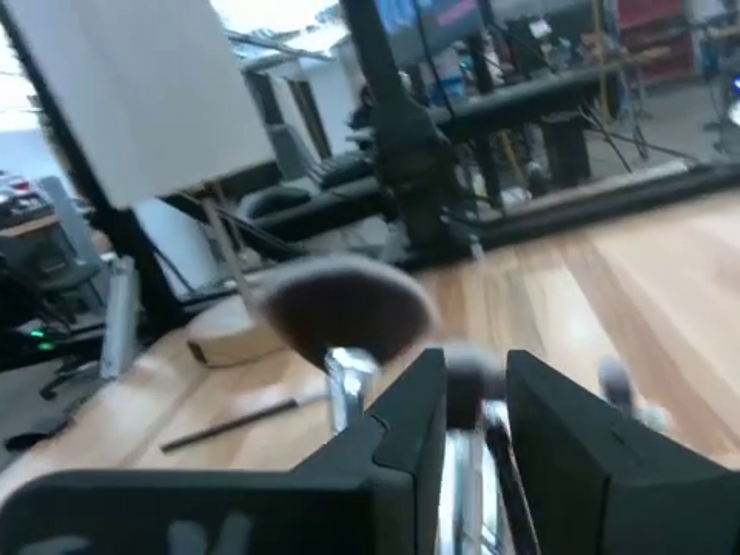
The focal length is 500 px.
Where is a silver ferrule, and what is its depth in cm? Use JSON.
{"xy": [352, 364], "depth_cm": 18.7}
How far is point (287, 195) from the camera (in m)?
0.899
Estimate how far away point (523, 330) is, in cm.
38.6
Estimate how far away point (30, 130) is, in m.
4.235
